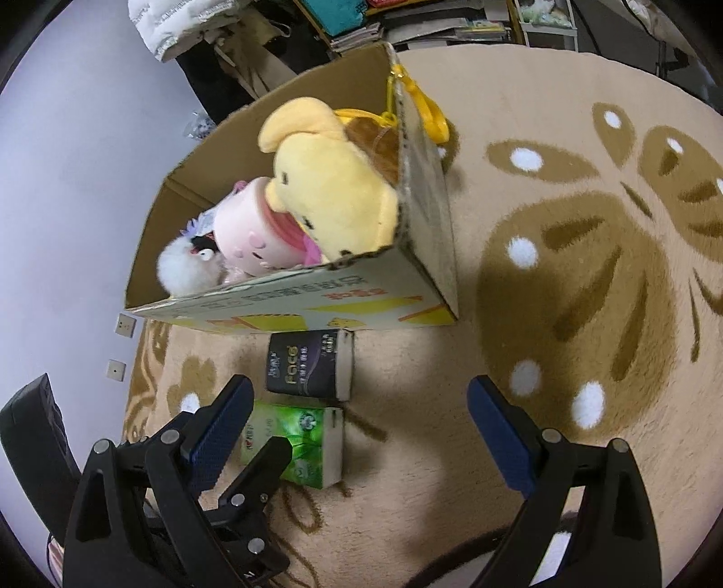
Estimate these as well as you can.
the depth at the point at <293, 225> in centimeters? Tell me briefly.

Roughly 18.6 cm from the viewpoint.

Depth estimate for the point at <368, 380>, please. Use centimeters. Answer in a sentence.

I'd estimate 18.0 cm.

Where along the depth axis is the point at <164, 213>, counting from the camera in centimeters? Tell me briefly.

21.6 cm, roughly.

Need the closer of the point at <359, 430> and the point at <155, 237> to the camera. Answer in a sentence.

The point at <359, 430> is closer to the camera.

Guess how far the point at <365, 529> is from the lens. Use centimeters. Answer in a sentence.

The camera is 14.3 cm from the point at <365, 529>.

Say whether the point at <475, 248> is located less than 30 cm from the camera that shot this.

Yes

